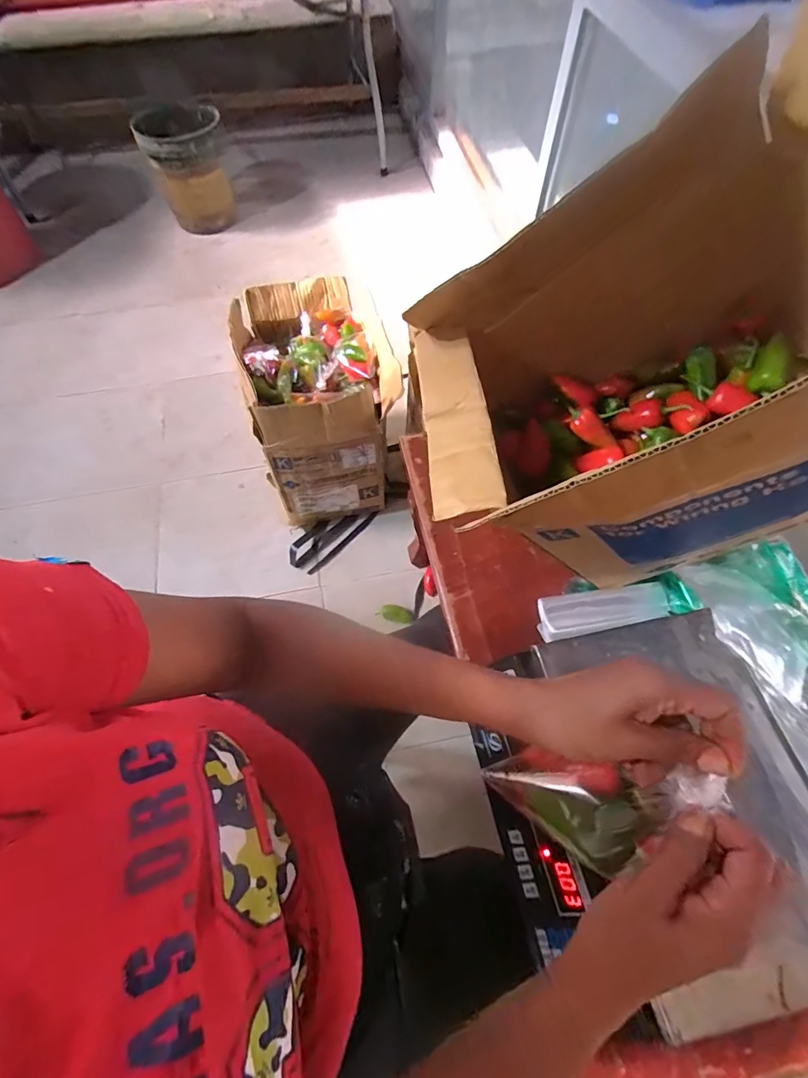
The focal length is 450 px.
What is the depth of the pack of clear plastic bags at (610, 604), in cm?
64.2
